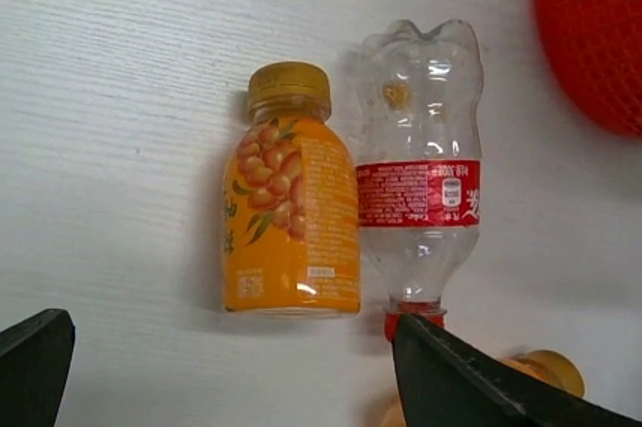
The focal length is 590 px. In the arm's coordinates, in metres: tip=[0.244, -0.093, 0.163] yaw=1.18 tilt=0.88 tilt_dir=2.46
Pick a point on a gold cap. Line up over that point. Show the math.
Gold cap: at (281, 80)
Going straight down, the gripper lands at: (146, 276)
Offset right in the picture ~ 0.055 m
Offset up in the picture ~ 0.091 m
Picture right, in the arm's axes = (cos(yaw), sin(yaw)) = (cos(1.18), sin(1.18)) = (0.381, 0.925)
Picture up, in the arm's axes = (-sin(yaw), cos(yaw)) = (-0.925, 0.381)
Move = offset right * picture right + offset up * picture up = 0.055 * (0.381, 0.925) + 0.091 * (-0.925, 0.381) = (-0.063, 0.086) m
New position = tip + move = (0.244, -0.093) + (-0.063, 0.086) = (0.181, -0.007) m
Length of the move = sqrt((-0.063)**2 + 0.086**2) = 0.107 m
Lined up to begin with (within 0.02 m)? 0.107 >= 0.02, so no
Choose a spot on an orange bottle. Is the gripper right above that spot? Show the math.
Orange bottle: at (290, 201)
Going straight down, the gripper lands at: (146, 276)
Offset right in the picture ~ 0.050 m
Offset up in the picture ~ 0.036 m
Picture right, in the arm's axes = (cos(yaw), sin(yaw)) = (cos(1.18), sin(1.18)) = (0.381, 0.925)
Picture up, in the arm's axes = (-sin(yaw), cos(yaw)) = (-0.925, 0.381)
Move = offset right * picture right + offset up * picture up = 0.050 * (0.381, 0.925) + 0.036 * (-0.925, 0.381) = (-0.014, 0.060) m
New position = tip + move = (0.244, -0.093) + (-0.014, 0.060) = (0.230, -0.033) m
Length of the move = sqrt((-0.014)**2 + 0.060**2) = 0.062 m
Lined up (within 0.02 m)? 0.062 >= 0.02, so no
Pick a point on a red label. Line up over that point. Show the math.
Red label: at (404, 194)
Going straight down, the gripper lands at: (146, 276)
Offset right in the picture ~ 0.110 m
Offset up in the picture ~ 0.040 m
Picture right, in the arm's axes = (cos(yaw), sin(yaw)) = (cos(1.18), sin(1.18)) = (0.381, 0.925)
Picture up, in the arm's axes = (-sin(yaw), cos(yaw)) = (-0.925, 0.381)
Move = offset right * picture right + offset up * picture up = 0.110 * (0.381, 0.925) + 0.040 * (-0.925, 0.381) = (0.005, 0.117) m
New position = tip + move = (0.244, -0.093) + (0.005, 0.117) = (0.249, 0.024) m
Length of the move = sqrt(0.005**2 + 0.117**2) = 0.117 m
Lined up to begin with (within 0.02 m)? 0.117 >= 0.02, so no
